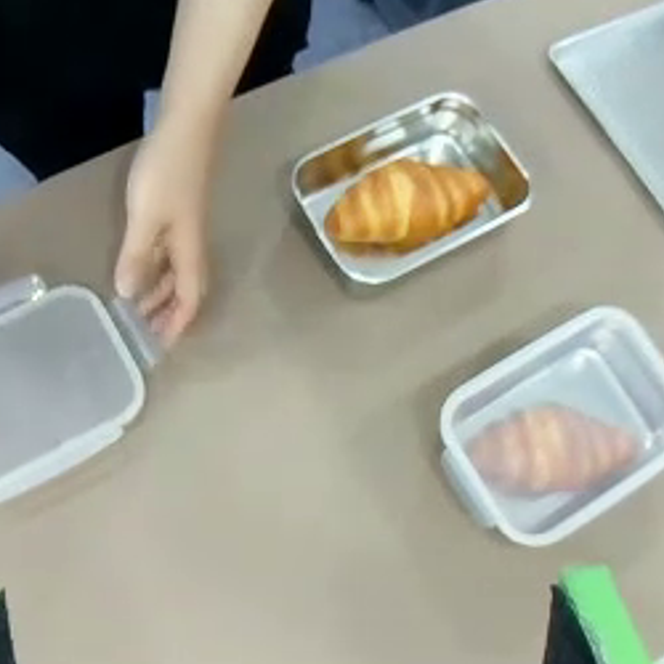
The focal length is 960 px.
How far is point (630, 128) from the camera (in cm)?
86.8
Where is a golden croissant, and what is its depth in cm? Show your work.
Location: (551, 447)
Opposite edges: (548, 408), (558, 489)
Size in the image = √((558 - 548)² + (489 - 408)²) = 82 px
Physical size ≈ 6.5 cm
Distance = focal length × physical size / size in the image = 960 × 6.5 / 82 = 76.1 cm
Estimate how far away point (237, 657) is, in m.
0.684
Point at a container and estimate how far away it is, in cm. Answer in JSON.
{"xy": [596, 367], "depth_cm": 77.4}
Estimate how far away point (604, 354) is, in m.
0.767
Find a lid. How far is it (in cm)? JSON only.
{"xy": [30, 381], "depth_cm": 74.6}
